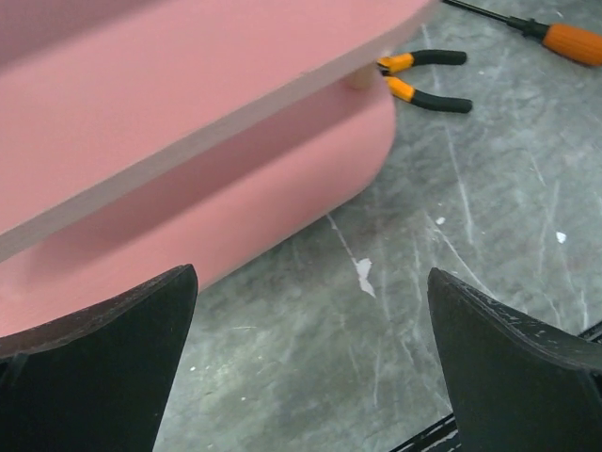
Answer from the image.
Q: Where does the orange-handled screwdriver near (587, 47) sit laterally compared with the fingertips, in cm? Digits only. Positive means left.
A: -26.3
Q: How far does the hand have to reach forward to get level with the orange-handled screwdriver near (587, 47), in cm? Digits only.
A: 31.5
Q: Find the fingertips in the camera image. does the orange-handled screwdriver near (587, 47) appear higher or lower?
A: higher
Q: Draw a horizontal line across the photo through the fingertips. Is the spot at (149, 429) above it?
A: no
